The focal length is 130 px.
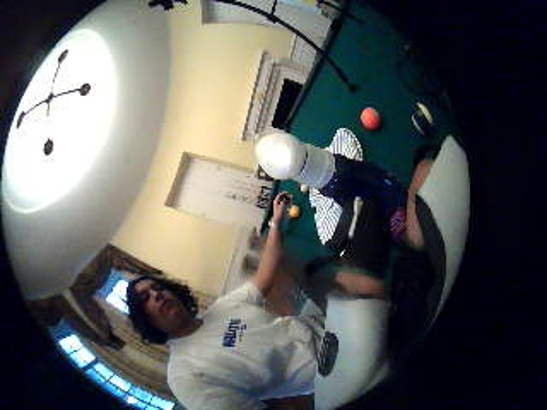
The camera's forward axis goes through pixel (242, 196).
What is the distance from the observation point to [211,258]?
2.47 m

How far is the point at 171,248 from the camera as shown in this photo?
8.073 ft

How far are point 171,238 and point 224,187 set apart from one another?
5.892ft

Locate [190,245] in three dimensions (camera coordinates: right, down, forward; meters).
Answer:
(-1.090, 1.034, 2.572)

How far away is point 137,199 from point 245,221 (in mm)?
2983

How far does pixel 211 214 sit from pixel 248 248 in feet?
4.21

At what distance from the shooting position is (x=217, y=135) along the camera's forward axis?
3.25 m

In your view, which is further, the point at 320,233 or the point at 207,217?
the point at 207,217

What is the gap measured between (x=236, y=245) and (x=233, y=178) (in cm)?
169.9

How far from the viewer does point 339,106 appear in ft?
1.33

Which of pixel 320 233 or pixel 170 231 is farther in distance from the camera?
pixel 170 231

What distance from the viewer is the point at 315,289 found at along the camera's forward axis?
27.2 cm

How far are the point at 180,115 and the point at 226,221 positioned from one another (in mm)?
3265

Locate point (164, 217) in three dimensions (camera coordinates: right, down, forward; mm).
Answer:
(-1837, 516, 2837)

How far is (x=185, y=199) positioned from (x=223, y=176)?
3.886 feet

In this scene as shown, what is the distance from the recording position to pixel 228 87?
2.80 metres

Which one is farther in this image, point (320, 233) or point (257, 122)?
point (257, 122)

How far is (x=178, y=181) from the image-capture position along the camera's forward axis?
348.6 cm

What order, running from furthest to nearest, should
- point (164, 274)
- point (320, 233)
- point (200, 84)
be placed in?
1. point (200, 84)
2. point (164, 274)
3. point (320, 233)

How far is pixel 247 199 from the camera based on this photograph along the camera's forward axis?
131.22 inches

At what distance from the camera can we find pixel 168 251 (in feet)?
7.88

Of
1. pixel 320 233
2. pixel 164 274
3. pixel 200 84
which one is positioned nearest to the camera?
pixel 320 233

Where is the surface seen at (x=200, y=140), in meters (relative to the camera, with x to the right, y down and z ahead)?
(-1.118, -1.488, 3.309)
